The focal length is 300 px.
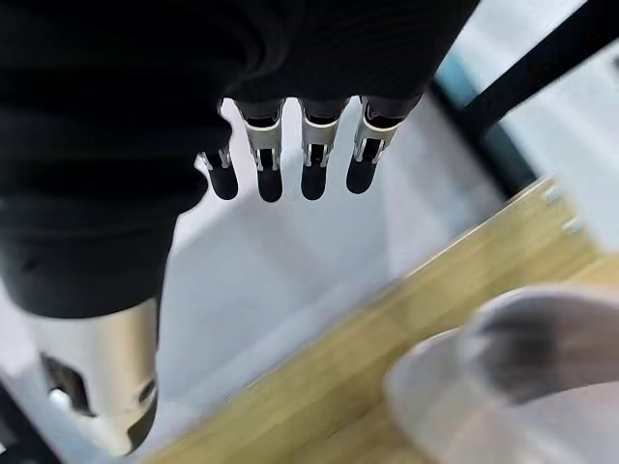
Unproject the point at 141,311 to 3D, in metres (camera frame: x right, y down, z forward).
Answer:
(-0.034, 0.014, 0.068)

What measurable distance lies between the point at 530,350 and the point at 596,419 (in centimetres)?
4.8

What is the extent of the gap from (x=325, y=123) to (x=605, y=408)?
0.225 metres

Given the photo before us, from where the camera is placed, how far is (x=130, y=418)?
76 millimetres

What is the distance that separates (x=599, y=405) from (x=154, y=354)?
0.795 feet

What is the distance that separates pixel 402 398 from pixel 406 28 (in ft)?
0.728

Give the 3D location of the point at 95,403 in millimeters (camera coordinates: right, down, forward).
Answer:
(-45, 36, 69)

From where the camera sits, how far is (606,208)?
9.37 inches

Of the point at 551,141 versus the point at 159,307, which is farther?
the point at 551,141

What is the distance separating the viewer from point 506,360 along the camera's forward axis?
19.1 centimetres

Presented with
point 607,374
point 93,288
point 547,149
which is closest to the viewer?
point 93,288

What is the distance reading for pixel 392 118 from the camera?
11.1 cm

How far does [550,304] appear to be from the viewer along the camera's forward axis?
0.174m

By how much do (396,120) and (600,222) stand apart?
0.238 m

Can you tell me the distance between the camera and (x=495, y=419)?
17.7 centimetres

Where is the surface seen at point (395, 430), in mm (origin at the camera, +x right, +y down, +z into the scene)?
(73, 134, 222)

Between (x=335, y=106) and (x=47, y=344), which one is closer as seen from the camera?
(x=47, y=344)

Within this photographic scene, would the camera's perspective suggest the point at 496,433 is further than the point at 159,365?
No

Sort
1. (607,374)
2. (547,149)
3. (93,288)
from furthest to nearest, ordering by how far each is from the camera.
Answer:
(547,149) → (607,374) → (93,288)

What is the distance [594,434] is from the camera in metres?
0.169

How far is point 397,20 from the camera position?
6.0 centimetres

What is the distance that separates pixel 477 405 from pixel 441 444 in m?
0.036

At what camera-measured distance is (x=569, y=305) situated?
0.563ft
